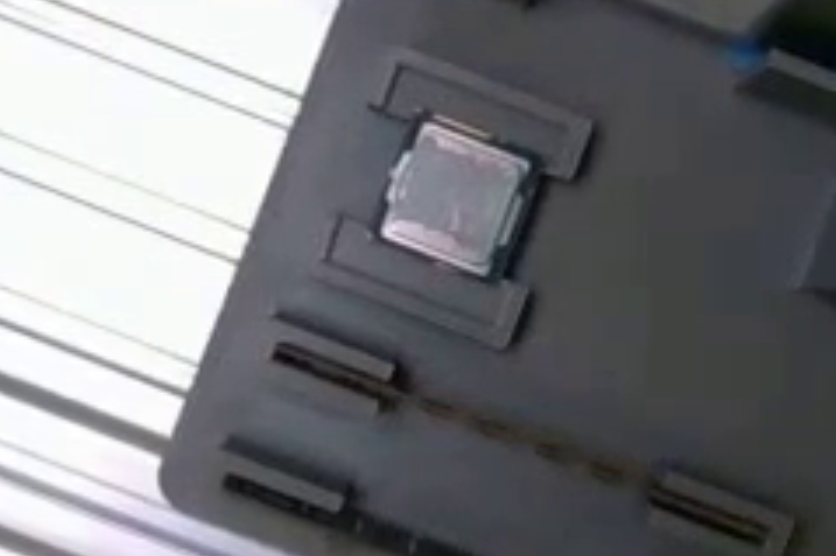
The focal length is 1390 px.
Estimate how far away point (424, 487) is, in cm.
37.0
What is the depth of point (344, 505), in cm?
36.8
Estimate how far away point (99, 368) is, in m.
0.379
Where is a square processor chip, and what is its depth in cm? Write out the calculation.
Pixel: (459, 190)
Endpoints: (394, 173), (519, 220)
Span in the image = √((519 - 394)² + (220 - 173)²) = 134 px
Real span ≈ 3.4 cm
Depth = focal length · real span / span in the image = 1390 · 3.4 / 134 = 35.3 cm
